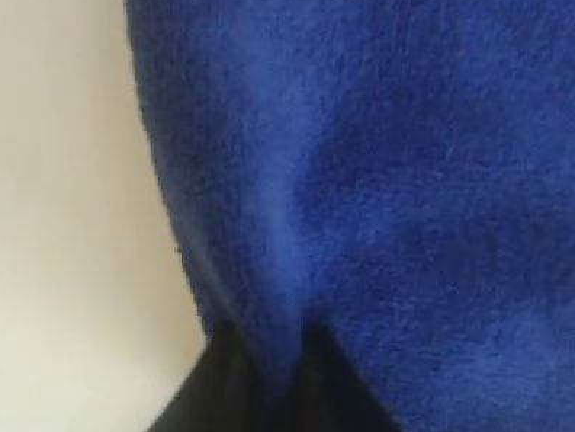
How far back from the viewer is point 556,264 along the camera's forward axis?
121mm

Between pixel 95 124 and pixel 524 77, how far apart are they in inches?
2.80

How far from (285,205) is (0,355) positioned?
0.061 metres

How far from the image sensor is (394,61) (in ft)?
0.379

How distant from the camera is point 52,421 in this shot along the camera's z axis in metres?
0.134

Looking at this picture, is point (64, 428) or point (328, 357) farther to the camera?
point (64, 428)

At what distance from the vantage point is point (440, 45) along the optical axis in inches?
4.51

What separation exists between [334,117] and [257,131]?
13 millimetres

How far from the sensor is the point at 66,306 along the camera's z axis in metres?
0.128

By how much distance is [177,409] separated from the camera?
8.9 centimetres

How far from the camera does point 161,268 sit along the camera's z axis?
124 millimetres

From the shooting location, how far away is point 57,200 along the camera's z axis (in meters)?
0.124

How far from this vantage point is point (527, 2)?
0.113 meters

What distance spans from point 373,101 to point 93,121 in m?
0.047

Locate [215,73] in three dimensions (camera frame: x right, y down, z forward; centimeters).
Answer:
(-1.1, -2.3, 11.3)

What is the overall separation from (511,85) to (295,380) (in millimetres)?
58

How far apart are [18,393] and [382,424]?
0.077 m

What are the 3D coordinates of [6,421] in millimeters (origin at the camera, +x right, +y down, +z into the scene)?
(-53, 38, 135)

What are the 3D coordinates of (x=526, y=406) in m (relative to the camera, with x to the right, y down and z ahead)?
(0.041, 0.032, 0.124)
